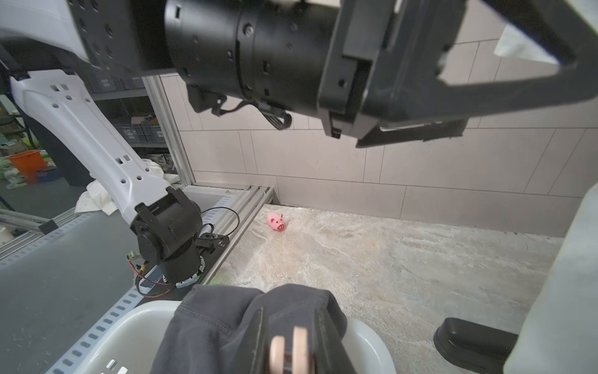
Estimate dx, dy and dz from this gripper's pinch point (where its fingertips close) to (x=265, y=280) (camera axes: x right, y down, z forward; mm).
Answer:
(-46, 87, 281)

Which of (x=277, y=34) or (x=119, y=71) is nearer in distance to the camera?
(x=277, y=34)

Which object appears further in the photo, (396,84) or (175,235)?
(175,235)

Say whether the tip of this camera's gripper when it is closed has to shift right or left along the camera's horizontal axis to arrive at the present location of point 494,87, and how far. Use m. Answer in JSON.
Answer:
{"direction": "right", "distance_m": 0.072}

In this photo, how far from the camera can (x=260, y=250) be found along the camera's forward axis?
440mm

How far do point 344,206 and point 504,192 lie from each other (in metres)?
0.334

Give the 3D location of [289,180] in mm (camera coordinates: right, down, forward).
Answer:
(-3, -47, 609)

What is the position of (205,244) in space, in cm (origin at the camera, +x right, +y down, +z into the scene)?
(-17.9, 9.2, 44.4)

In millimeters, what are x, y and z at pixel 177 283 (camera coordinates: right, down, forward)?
(-196, 138, 367)

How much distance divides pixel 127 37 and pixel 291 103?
11.7cm

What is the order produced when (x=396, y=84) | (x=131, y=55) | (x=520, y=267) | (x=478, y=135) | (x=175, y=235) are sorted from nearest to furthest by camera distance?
(x=396, y=84), (x=131, y=55), (x=175, y=235), (x=520, y=267), (x=478, y=135)

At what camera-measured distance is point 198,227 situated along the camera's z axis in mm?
347

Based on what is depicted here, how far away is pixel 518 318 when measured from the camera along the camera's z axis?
28.5cm

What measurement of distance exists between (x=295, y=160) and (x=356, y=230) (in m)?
0.239

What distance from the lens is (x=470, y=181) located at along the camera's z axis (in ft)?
1.489

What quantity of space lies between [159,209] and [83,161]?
0.108 metres

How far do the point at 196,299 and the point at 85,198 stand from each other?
664mm

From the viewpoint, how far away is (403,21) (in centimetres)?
7.2

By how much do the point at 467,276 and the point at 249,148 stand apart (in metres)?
0.550

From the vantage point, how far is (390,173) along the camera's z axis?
504 mm

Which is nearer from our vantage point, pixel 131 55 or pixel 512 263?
pixel 131 55

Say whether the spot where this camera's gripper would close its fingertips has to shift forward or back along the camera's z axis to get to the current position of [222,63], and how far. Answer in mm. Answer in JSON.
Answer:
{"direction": "forward", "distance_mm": 32}

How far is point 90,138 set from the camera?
27.7cm

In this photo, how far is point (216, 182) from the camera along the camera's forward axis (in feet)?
2.324

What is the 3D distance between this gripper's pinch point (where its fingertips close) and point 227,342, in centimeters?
12.4

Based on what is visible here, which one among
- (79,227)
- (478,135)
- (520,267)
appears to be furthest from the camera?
(79,227)

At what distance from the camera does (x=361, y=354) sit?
0.179 meters
